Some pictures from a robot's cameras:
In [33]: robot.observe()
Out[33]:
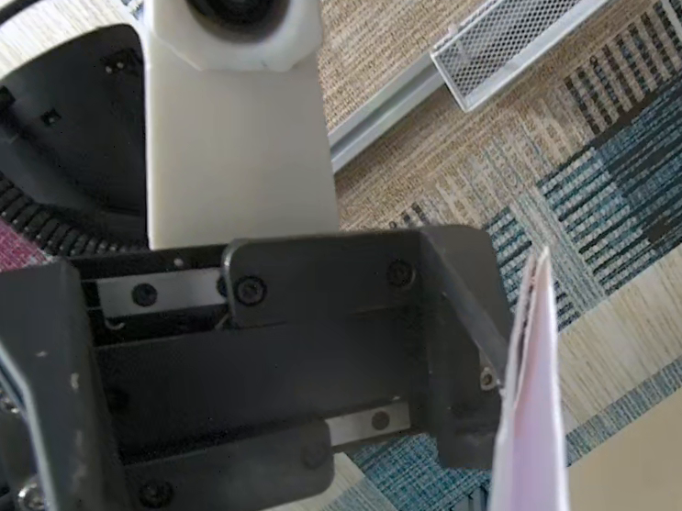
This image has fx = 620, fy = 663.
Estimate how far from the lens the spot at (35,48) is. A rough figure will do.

69 centimetres

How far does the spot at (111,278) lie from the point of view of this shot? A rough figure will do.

18 centimetres

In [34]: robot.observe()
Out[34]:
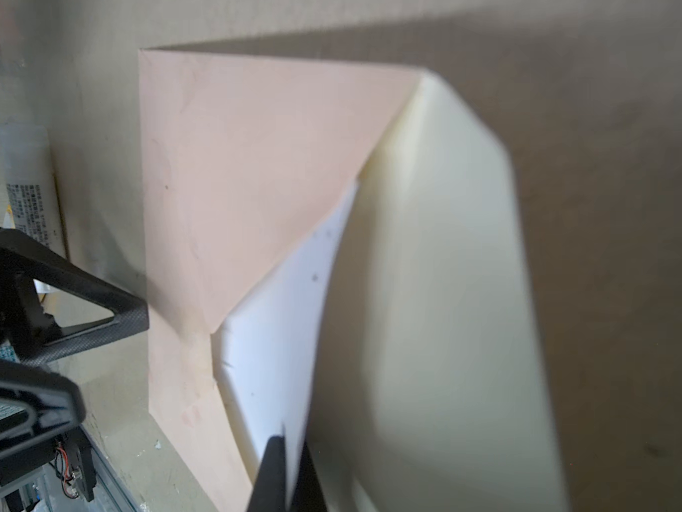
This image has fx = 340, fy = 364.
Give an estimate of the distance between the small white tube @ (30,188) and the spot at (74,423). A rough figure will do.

16 centimetres

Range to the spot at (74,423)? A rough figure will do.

9 centimetres

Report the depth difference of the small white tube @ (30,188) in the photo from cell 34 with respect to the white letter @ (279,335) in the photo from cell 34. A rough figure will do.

9 centimetres

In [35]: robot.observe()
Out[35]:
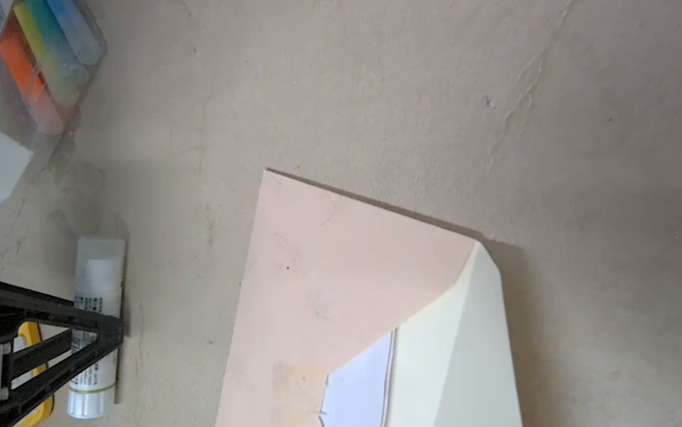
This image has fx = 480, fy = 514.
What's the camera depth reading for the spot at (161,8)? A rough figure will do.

29 centimetres

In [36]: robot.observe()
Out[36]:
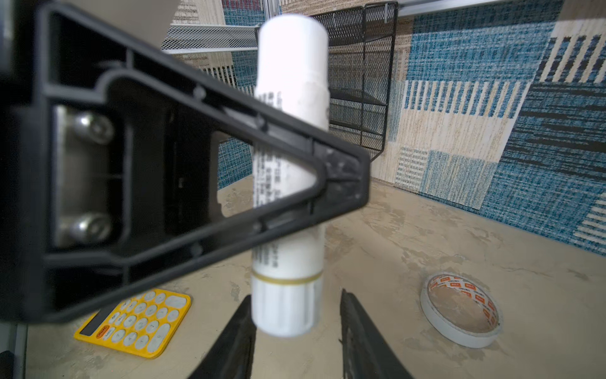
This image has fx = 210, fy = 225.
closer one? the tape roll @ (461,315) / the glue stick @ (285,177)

the glue stick

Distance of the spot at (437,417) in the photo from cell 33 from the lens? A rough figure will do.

18 centimetres

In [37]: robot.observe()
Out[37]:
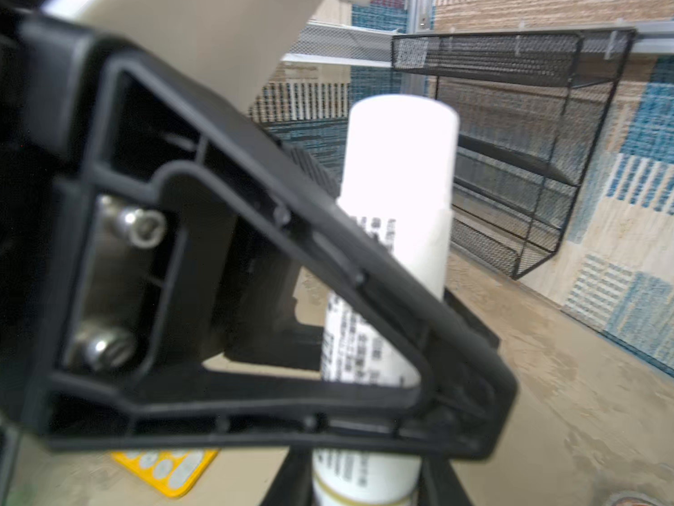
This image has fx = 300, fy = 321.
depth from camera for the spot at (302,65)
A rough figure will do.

57 centimetres

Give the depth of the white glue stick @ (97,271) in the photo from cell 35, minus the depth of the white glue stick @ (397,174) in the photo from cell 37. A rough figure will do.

24 centimetres

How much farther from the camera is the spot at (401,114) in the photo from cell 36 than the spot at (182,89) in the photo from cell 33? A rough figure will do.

37 centimetres

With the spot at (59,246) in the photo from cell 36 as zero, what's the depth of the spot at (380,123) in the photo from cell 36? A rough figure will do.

51 centimetres

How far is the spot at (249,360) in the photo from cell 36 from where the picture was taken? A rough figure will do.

8 centimetres

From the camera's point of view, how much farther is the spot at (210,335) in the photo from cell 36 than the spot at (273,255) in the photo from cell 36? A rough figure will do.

24 centimetres

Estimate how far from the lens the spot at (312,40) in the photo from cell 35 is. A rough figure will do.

22 centimetres

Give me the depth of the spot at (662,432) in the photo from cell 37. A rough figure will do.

32 centimetres

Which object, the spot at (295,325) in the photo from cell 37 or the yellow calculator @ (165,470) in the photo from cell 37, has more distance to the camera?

the yellow calculator @ (165,470) in the photo from cell 37

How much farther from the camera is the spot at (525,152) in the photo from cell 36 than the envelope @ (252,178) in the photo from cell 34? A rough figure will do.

33 centimetres

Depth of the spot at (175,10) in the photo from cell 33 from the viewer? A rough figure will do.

16 centimetres

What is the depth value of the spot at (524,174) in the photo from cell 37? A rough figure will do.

52 centimetres

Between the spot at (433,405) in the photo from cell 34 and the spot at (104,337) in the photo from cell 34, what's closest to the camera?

the spot at (433,405) in the photo from cell 34

